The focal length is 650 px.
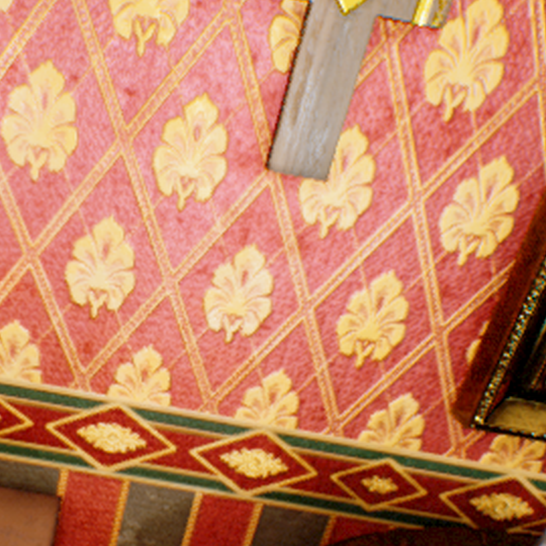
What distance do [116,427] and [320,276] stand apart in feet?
2.27

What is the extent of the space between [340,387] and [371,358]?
111 mm

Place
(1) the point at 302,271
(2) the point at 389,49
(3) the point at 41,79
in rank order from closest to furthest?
(3) the point at 41,79, (2) the point at 389,49, (1) the point at 302,271

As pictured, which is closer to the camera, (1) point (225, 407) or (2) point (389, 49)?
(2) point (389, 49)

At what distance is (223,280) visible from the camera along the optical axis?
1.65 metres

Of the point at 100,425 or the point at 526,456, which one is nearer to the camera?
the point at 100,425

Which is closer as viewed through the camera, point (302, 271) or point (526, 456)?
point (302, 271)

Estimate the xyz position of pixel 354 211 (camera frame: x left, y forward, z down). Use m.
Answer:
(-0.18, 1.65, -0.14)

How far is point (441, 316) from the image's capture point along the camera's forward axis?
5.85 feet

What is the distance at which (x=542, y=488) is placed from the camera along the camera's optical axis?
6.61 feet

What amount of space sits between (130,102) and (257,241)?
1.49 feet

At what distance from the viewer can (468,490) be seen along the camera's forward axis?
1.98m

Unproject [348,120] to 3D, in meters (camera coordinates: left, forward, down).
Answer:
(-0.16, 1.58, -0.34)

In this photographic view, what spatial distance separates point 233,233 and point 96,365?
1.66 ft

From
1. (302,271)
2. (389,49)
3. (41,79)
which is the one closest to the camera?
(41,79)

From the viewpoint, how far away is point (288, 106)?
4.94 feet

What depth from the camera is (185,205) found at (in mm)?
1574

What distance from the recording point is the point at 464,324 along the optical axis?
1.80 m

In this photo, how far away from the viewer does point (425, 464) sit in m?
1.93

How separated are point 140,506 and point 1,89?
121 centimetres

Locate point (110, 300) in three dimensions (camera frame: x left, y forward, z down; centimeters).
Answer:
(43, 162, 7)

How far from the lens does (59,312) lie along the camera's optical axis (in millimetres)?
1603

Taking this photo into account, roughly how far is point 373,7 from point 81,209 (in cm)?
78
